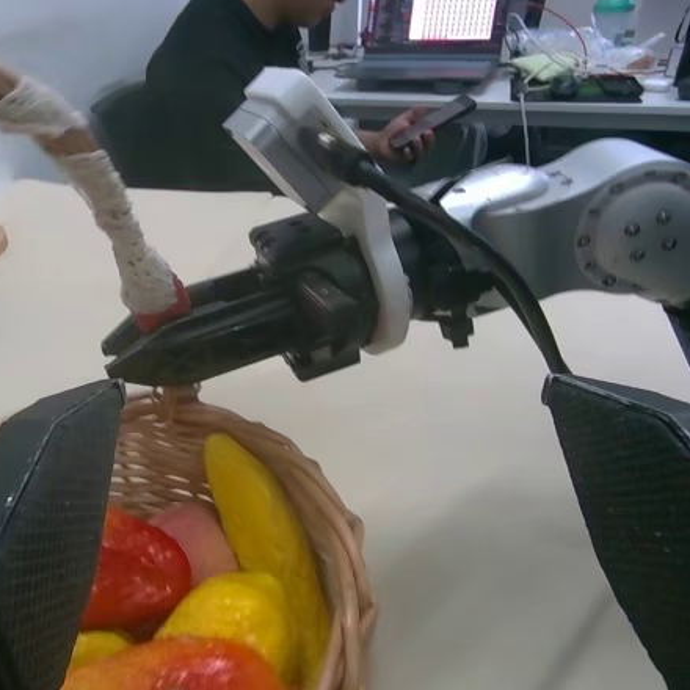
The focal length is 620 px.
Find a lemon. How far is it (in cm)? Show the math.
Location: (239, 609)
Edge pixels: (187, 597), (294, 634)
Size in pixels = sqrt((294 - 187)^2 + (634 - 597)^2) = 113 px
True size ≈ 4.3 cm
Distance from the camera = focal length * true size / size in pixels = 620 * 4.3 / 113 = 23.6 cm
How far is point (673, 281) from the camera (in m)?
0.255
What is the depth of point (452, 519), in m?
0.338
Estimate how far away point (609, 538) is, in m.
0.085
